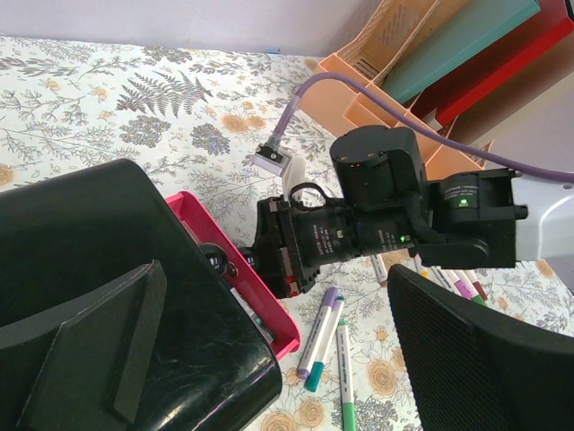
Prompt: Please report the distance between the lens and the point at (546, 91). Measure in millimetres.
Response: 566 mm

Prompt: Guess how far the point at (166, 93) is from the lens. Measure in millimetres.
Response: 577 mm

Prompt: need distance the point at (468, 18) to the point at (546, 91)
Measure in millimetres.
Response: 191 mm

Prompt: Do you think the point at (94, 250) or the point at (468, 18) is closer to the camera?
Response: The point at (94, 250)

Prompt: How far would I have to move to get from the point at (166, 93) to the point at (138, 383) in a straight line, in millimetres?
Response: 531 mm

